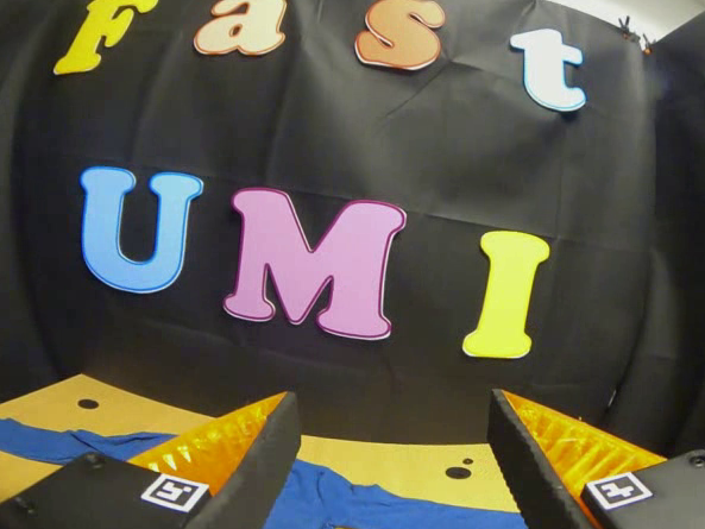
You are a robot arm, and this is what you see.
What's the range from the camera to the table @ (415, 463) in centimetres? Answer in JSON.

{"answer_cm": 69.8}

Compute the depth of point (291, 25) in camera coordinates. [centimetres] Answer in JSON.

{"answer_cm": 65.0}

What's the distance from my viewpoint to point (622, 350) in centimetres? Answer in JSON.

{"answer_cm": 72.4}

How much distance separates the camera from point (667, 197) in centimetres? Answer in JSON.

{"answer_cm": 64.8}

